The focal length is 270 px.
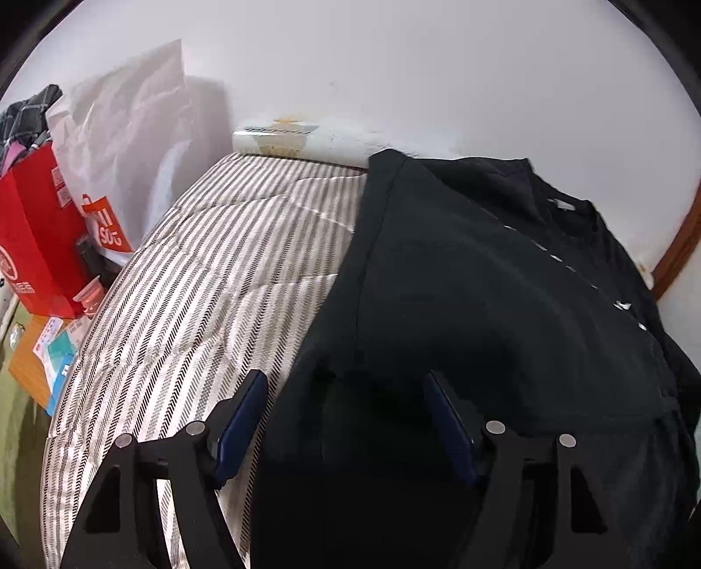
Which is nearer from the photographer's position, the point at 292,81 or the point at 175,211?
the point at 175,211

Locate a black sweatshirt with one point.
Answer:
(482, 307)

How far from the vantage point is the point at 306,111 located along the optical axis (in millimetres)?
262

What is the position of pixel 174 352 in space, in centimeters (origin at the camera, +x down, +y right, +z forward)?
(2.4, -9.1, 11.8)

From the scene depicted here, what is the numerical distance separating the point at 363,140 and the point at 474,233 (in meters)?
0.166

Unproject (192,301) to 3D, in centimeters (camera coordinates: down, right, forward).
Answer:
(-0.3, -9.2, 14.0)

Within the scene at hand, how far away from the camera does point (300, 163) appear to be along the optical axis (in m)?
0.270

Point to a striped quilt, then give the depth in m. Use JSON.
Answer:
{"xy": [210, 280], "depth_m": 0.152}

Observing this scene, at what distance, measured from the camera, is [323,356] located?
113mm

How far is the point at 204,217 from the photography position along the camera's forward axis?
7.43 inches

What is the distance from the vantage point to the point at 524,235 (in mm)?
236

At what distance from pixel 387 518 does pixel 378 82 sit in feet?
1.247

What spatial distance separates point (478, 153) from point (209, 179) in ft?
1.065

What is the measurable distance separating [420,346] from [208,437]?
0.098 metres

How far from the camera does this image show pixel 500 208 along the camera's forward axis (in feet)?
0.855

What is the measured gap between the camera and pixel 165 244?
165 millimetres

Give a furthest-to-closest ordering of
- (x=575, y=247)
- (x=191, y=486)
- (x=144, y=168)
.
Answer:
(x=575, y=247), (x=144, y=168), (x=191, y=486)

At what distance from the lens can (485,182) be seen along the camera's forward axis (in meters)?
0.247

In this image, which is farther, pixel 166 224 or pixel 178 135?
pixel 178 135
